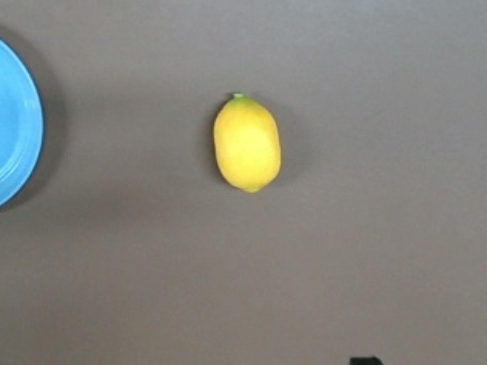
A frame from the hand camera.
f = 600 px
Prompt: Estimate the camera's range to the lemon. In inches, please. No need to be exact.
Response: 21

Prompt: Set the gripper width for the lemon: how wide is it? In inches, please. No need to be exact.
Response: 2

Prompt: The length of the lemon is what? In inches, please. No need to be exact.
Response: 3

